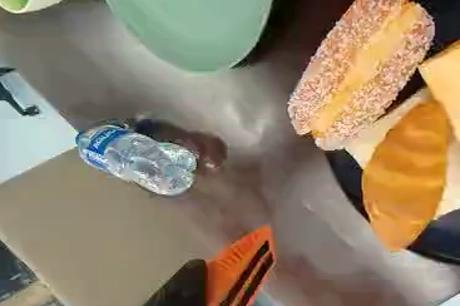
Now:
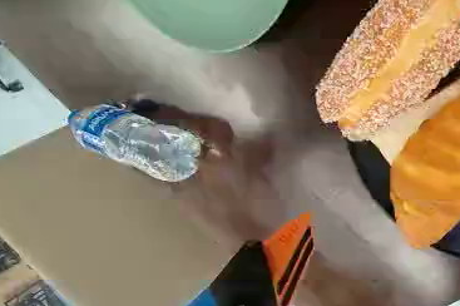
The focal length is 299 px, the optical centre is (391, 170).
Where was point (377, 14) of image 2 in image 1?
[334, 35]
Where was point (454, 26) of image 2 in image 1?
[403, 44]
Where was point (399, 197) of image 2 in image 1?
[370, 203]
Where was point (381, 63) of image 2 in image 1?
[341, 78]
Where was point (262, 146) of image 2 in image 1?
[253, 159]
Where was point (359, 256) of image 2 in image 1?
[346, 262]
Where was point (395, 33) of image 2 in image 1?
[350, 51]
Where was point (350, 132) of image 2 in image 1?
[321, 142]
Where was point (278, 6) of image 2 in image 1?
[258, 29]
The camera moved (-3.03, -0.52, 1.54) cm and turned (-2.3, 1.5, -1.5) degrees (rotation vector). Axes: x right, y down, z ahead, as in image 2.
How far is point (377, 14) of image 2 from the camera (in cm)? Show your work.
Same point in image 1: (334, 35)
Lens distortion: small
Corrected for the turn = (334, 35) rotated by (2.3, -1.5, 1.5) degrees = (328, 18)
Shift in x = 328 - 377 = -49 px
Pixels from centre = 328 - 391 = -63 px
Depth = (focal length * move right - pixels from centre * move ahead) / shift = (299 * (-3.03) - (-63) * 1.54) / (-49) = (-905.97 - (-97.02)) / (-49) = -808.95 / (-49) = 16.5 cm
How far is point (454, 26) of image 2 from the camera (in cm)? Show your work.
Same point in image 1: (403, 44)
Lens distortion: small
Corrected for the turn = (403, 44) rotated by (2.3, -1.5, 1.5) degrees = (399, 30)
Shift in x = 399 - 454 = -55 px
Pixels from centre = 399 - 391 = 8 px
Depth = (focal length * move right - pixels from centre * move ahead) / shift = (299 * (-3.03) - 8 * 1.54) / (-55) = (-905.97 - 12.32) / (-55) = -918.29 / (-55) = 16.7 cm
